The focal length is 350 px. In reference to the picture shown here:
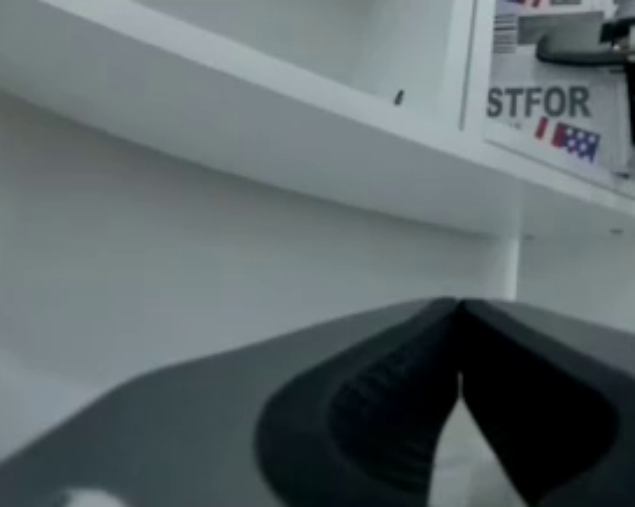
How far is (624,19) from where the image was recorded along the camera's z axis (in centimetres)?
15.6

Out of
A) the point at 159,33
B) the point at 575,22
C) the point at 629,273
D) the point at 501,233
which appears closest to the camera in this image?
the point at 159,33

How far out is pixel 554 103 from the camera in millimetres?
233

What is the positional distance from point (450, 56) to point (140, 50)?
6.23 inches

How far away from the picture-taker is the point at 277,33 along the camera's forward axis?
381mm

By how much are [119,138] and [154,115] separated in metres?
0.145

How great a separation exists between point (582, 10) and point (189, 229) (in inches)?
17.47

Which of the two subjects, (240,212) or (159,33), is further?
(240,212)

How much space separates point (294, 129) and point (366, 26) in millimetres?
303

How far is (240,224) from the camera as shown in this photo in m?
0.386

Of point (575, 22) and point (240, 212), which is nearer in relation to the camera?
point (575, 22)

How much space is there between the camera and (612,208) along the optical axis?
211mm

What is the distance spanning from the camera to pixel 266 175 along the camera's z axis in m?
0.341

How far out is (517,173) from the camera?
0.182m

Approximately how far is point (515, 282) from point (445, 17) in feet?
1.348

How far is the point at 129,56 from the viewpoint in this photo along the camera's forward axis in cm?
15.0

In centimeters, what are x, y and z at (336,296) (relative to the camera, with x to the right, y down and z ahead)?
(2.0, 4.8, 41.7)

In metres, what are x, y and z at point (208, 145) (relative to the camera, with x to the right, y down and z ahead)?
(-0.087, -0.078, 0.275)

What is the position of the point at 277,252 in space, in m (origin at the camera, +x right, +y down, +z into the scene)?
(-0.041, -0.001, 0.397)

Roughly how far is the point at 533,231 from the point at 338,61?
323 millimetres

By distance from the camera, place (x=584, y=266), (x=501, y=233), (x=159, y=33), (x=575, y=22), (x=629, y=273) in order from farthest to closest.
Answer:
1. (x=501, y=233)
2. (x=584, y=266)
3. (x=629, y=273)
4. (x=575, y=22)
5. (x=159, y=33)

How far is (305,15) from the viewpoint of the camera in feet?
1.263

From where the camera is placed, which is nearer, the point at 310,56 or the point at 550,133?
the point at 550,133
